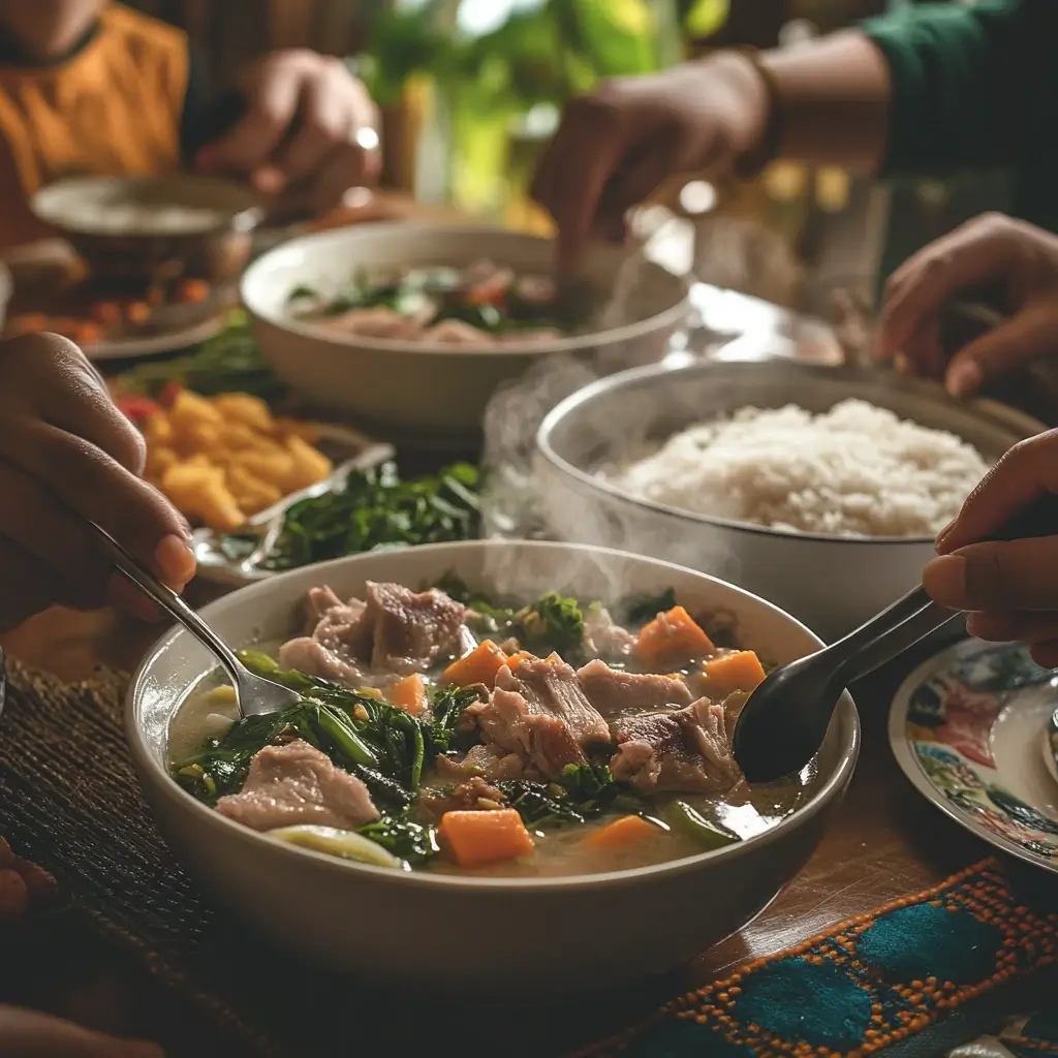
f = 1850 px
* **the bowl of sinigang @ (487, 763) major axis length:** 228mm.
* **closer to viewer the bowl of sinigang @ (487, 763) vs the metal pot:** The bowl of sinigang.
* **estimated depth of the silver spoon @ (168, 600):** 621mm.
* **approx. length of the metal pot:** 209mm.
